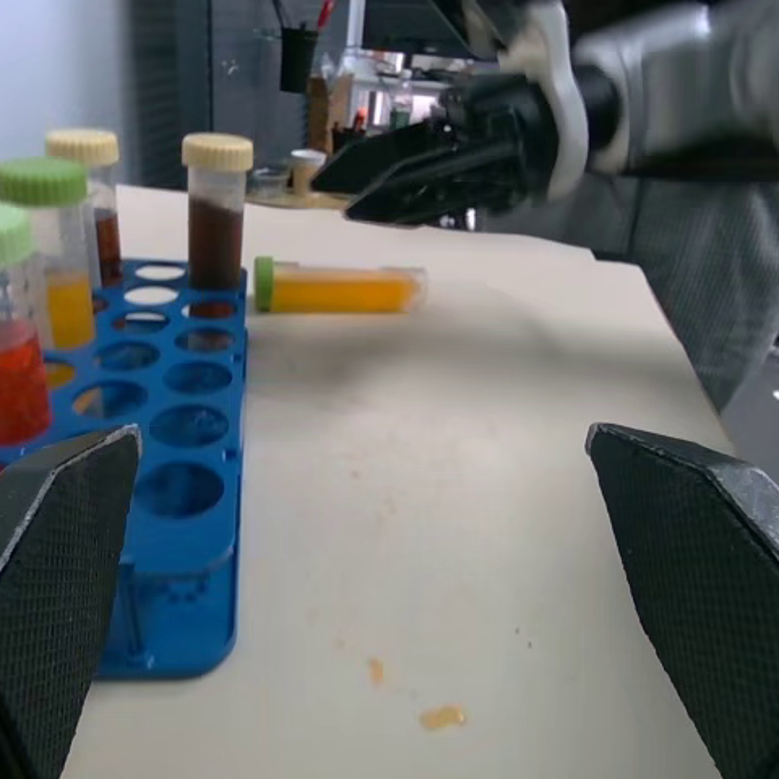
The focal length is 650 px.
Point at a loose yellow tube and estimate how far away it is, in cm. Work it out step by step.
Pixel: (338, 291)
Edges: (337, 312), (339, 268)
Size in pixels = √((339 − 337)² + (312 − 268)²) = 44 px
Real size ≈ 2.9 cm
Depth = focal length × real size / size in pixels = 650 × 2.9 / 44 = 42.8 cm
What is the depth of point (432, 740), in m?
0.18
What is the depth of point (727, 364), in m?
0.80
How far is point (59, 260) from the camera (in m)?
0.26
